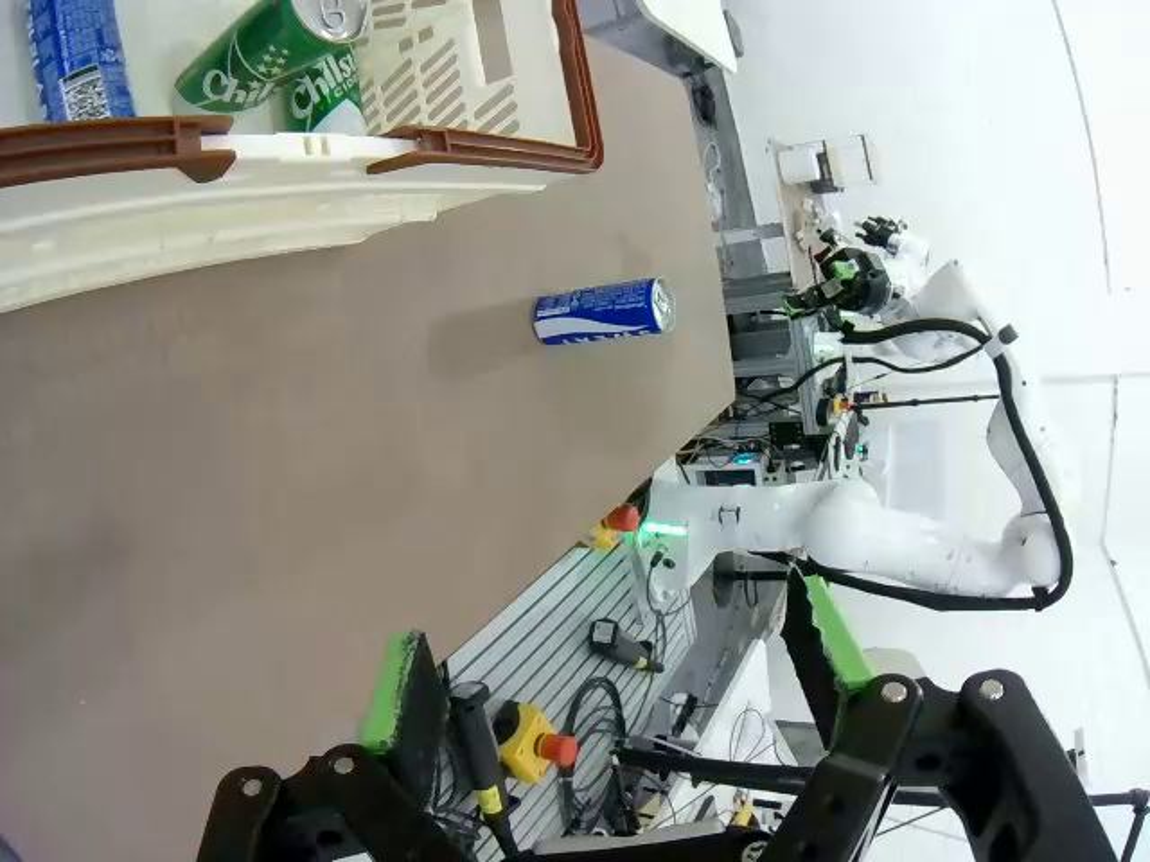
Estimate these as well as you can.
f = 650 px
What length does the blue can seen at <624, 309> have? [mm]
137

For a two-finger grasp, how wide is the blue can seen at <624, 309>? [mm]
49

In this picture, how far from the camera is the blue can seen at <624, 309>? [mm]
585

